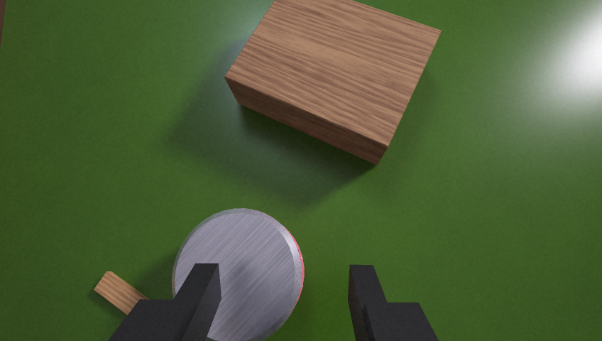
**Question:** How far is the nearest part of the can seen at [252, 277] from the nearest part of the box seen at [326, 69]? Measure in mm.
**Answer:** 76

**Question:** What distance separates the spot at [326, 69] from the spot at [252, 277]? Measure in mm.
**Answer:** 153

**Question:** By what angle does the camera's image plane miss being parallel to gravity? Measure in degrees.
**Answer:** 73

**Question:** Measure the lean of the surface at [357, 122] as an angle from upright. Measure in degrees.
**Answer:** 90

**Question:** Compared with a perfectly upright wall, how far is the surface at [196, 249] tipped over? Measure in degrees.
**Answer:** 90

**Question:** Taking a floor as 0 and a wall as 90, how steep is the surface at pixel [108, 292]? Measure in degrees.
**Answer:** 0

